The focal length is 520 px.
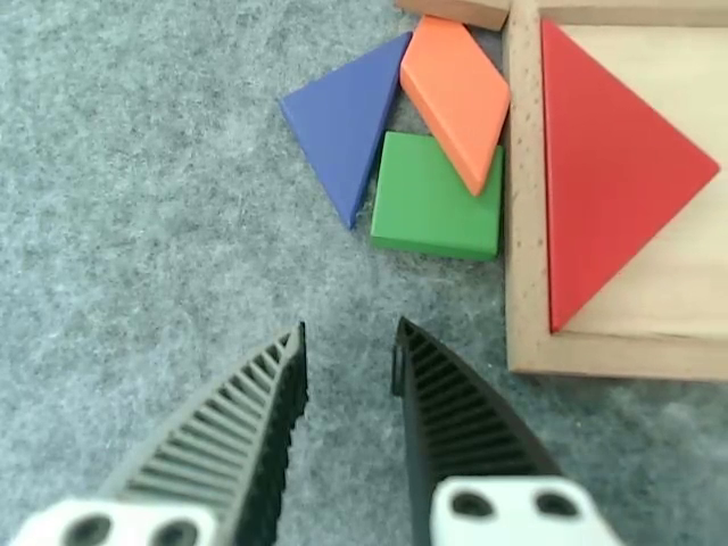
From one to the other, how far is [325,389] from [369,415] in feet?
0.044

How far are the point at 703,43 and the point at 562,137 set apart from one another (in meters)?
0.060

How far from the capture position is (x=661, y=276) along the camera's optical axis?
140 mm

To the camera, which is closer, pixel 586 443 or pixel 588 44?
pixel 586 443

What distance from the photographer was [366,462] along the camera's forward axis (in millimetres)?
136

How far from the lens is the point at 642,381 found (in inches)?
5.39

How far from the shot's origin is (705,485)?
13.1 centimetres

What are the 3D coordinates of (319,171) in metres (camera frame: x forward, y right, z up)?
(0.147, -0.010, 0.027)

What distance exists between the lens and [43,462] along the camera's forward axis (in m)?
0.140

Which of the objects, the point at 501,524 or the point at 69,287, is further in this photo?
the point at 69,287

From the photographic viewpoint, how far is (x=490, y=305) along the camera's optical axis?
143 millimetres

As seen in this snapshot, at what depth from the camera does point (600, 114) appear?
13.9 centimetres

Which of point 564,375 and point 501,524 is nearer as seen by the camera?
point 501,524

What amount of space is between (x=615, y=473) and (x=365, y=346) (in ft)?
0.234

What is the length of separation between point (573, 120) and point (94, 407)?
0.496 ft

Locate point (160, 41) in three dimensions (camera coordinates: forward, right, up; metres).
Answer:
(0.165, -0.061, 0.072)

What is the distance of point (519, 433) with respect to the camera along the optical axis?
0.299 feet

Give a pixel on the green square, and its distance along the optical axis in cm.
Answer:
(438, 205), 14.0 cm
